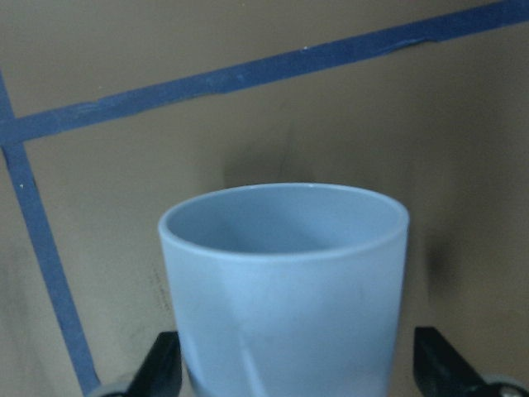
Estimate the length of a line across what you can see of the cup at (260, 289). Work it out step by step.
True size ≈ 7.8 cm
Endpoints: (170, 289), (401, 289)
Apparent size = 401 - 170 = 231 px
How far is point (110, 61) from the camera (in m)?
0.158
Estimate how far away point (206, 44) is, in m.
0.157
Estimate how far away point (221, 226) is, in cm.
15.6
